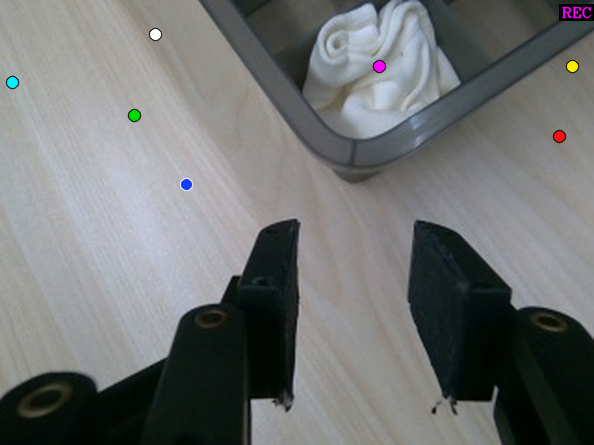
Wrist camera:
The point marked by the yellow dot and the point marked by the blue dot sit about 20.8 cm from each other.
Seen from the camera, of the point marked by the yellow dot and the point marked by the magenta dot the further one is the point marked by the yellow dot.
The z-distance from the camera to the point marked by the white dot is 22.5 cm.
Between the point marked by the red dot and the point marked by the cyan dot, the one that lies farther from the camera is the point marked by the cyan dot.
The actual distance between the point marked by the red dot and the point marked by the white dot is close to 22.0 cm.
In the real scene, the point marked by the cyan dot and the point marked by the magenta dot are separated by 20.5 cm, point to point.
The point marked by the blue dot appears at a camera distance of 21.4 cm.
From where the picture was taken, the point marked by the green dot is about 22.1 cm away.
